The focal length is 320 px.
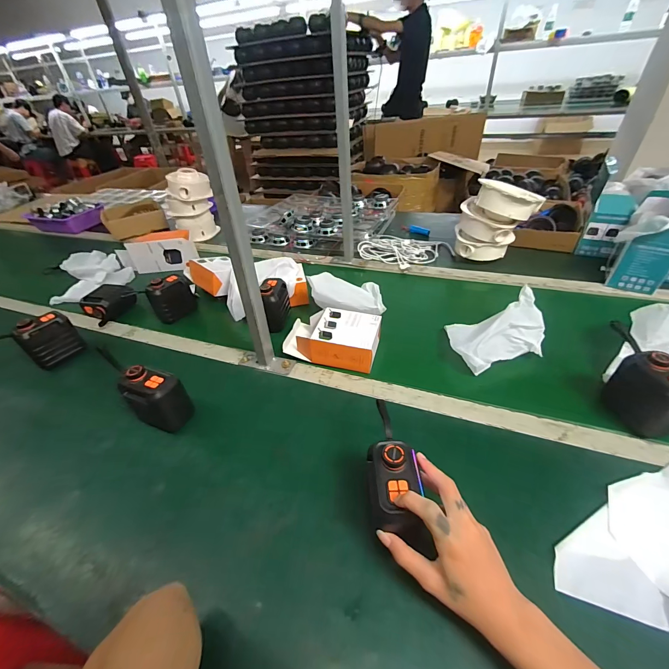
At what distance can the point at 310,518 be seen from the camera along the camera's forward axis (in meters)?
0.386

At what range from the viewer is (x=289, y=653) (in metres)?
0.298

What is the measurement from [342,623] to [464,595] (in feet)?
0.418

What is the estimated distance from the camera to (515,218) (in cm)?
75.0

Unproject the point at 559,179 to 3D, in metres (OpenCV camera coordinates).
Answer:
(1.490, -1.020, 2.147)

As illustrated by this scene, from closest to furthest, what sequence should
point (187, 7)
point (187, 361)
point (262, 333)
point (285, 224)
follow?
point (187, 7)
point (262, 333)
point (187, 361)
point (285, 224)

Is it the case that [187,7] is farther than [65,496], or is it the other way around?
[65,496]

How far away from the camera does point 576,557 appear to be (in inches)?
13.38

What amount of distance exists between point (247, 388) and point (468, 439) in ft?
1.187

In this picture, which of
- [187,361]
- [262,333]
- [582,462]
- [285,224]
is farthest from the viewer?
[285,224]

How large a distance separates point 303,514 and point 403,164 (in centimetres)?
247.3

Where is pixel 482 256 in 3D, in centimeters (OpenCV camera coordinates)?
(38.9, -20.2, 84.5)

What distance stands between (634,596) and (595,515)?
0.246 ft

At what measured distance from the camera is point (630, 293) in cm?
71.4

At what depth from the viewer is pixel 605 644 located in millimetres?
289

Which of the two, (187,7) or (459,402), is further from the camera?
(459,402)

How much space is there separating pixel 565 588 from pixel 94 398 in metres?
0.708

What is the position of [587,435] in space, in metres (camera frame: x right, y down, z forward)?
(0.361, 0.145, 0.456)

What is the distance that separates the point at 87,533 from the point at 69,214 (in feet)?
4.656

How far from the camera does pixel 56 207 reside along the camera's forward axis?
1360mm

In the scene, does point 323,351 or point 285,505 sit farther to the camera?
point 323,351

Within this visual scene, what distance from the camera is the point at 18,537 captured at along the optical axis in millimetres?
398

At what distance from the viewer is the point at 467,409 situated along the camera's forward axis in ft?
1.655
